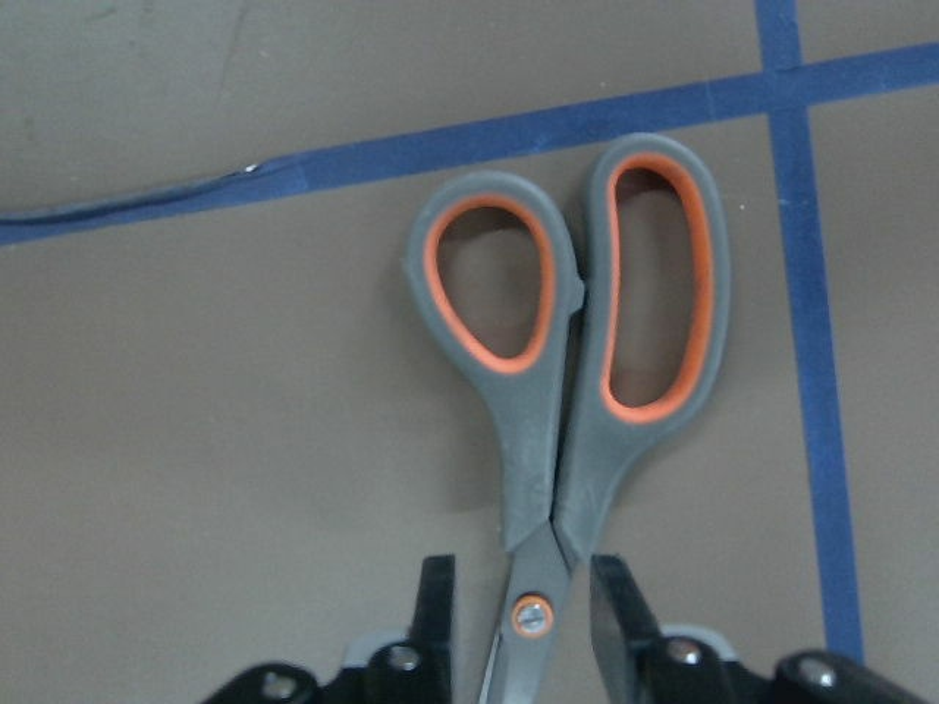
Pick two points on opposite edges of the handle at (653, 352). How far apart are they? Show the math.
Actual size: about 3.5 cm
Opposite edges: (584, 345), (719, 359)
Size in the image = sqrt((719 - 584)^2 + (359 - 345)^2) = 136 px
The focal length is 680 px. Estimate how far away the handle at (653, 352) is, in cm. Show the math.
Distance from the camera = focal length * actual size / size in the image = 680 * 3.5 / 136 = 17.5 cm
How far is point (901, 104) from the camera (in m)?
0.168
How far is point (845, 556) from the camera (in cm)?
18.0
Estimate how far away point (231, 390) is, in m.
0.174
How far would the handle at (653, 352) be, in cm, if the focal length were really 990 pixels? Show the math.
Distance from the camera = focal length * actual size / size in the image = 990 * 3.5 / 136 = 25.5 cm
